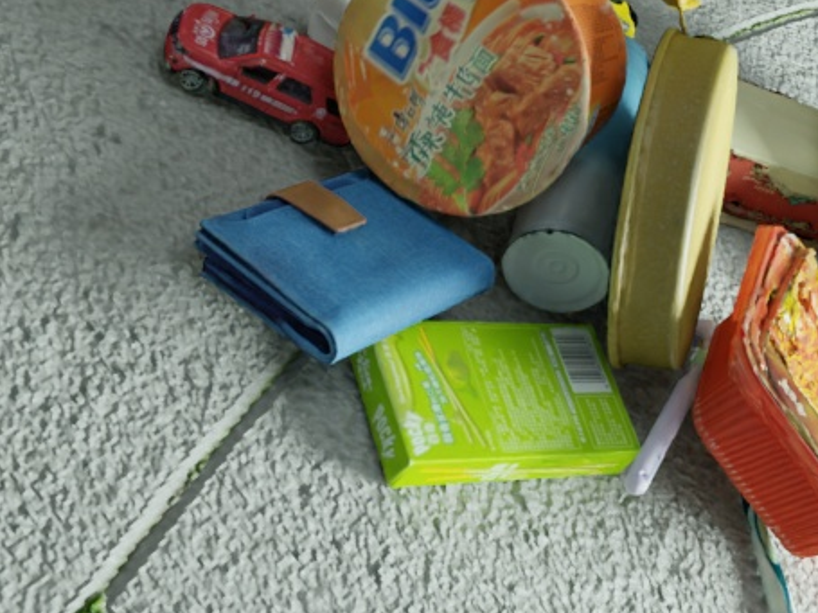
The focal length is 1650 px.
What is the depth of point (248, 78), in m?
0.908
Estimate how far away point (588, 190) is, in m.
0.993
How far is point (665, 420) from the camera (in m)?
0.933
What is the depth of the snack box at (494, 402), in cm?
88.4
